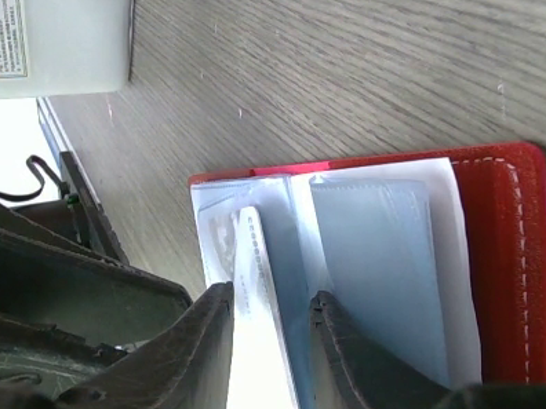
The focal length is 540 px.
In a left-right mirrored copy of this photo, which side shows the red cover seen at [502, 178], right or left? Left.
Would panning the wrist camera slightly right bring the red cover seen at [502, 178] nearer the image centre? Yes.
